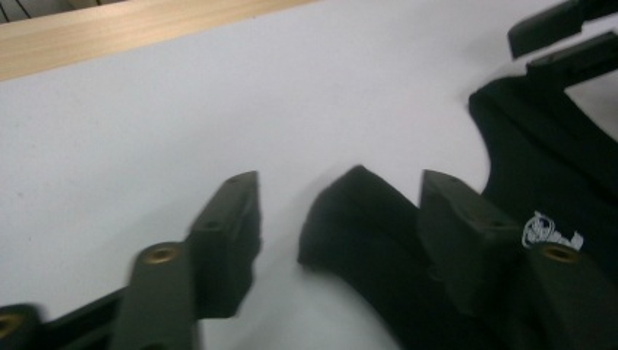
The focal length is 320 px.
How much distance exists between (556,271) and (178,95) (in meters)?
0.19

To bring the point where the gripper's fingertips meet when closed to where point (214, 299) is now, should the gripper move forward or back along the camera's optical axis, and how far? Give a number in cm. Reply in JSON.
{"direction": "back", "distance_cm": 4.2}

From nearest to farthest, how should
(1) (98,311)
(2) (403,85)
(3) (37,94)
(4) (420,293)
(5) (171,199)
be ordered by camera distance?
(1) (98,311), (4) (420,293), (5) (171,199), (3) (37,94), (2) (403,85)

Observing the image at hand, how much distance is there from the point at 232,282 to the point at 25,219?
0.12m

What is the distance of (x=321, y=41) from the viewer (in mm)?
236

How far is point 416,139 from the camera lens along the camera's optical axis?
0.615 ft

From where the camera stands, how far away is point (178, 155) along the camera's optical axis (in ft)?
0.53

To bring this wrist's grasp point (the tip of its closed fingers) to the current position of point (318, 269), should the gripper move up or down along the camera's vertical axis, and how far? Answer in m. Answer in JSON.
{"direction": "down", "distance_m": 0.033}

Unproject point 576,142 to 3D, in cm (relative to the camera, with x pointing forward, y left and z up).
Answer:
(19.6, -16.7, 2.0)

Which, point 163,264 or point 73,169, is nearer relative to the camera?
point 163,264

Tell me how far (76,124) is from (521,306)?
199 mm

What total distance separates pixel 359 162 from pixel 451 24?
0.630 feet

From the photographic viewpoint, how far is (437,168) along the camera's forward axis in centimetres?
17.6

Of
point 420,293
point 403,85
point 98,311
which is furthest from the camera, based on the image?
point 403,85

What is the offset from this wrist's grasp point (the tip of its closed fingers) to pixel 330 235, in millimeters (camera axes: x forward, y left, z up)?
(17, 1, -18)

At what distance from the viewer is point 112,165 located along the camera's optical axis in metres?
0.15

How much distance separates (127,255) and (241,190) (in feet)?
0.24

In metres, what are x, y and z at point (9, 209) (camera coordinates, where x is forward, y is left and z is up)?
(0.133, 0.127, -0.015)

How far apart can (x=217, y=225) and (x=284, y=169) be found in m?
0.09

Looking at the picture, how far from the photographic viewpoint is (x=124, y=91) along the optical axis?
182 millimetres

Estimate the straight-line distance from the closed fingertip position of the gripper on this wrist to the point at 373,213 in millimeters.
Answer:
29

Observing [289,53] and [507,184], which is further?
[289,53]

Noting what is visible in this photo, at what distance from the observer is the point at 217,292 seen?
7.1 cm

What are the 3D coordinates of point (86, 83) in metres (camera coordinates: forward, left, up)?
(0.181, 0.129, 0.053)

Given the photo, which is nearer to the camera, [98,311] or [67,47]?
[98,311]

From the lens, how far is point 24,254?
124 mm

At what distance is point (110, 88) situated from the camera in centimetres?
18.1
